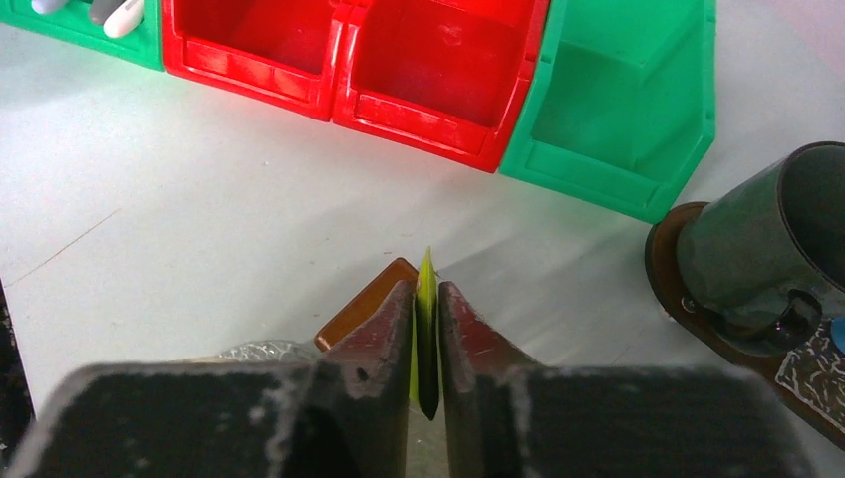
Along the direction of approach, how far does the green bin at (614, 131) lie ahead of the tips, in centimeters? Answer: 20.8 cm
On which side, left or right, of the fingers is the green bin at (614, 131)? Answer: Right
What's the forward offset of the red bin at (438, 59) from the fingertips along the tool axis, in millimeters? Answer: 261 mm
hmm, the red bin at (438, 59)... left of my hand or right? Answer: Right
